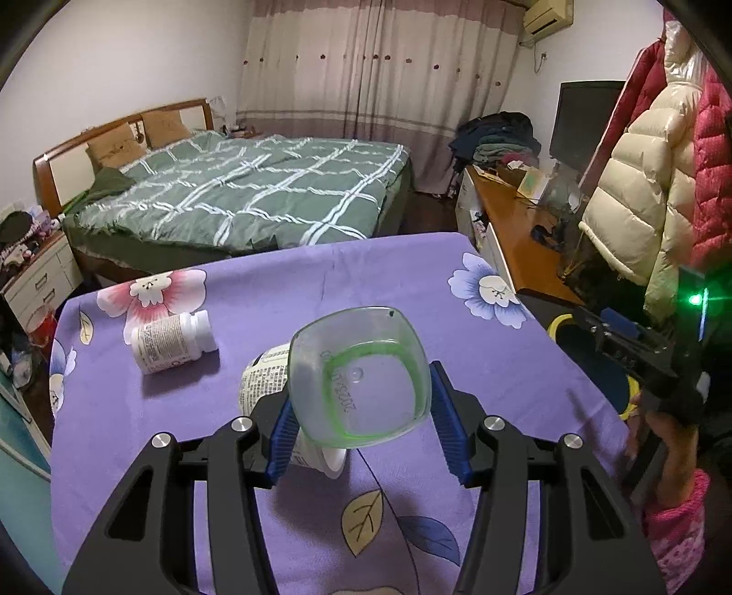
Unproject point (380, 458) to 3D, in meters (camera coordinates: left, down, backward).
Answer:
(-0.014, 0.122, -0.195)

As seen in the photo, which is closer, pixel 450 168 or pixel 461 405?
pixel 461 405

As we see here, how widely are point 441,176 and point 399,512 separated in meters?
3.001

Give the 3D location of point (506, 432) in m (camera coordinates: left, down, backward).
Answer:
(-0.041, 0.037, -0.066)

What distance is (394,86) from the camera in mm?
2214

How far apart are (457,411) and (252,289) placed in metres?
0.287

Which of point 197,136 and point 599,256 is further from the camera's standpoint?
point 197,136

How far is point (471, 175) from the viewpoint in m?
1.674

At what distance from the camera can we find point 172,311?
278 millimetres

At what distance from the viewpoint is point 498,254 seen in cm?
91.6

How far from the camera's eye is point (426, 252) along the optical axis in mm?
397

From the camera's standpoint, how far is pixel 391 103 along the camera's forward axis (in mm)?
2337

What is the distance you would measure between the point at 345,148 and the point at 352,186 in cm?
85.8

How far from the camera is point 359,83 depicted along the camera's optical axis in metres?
2.261

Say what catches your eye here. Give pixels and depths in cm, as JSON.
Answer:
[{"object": "table", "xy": [481, 366], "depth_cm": 27.2}]

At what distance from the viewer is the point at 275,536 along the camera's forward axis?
137mm

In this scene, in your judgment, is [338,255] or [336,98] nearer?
[338,255]

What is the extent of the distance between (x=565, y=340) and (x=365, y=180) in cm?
101.9
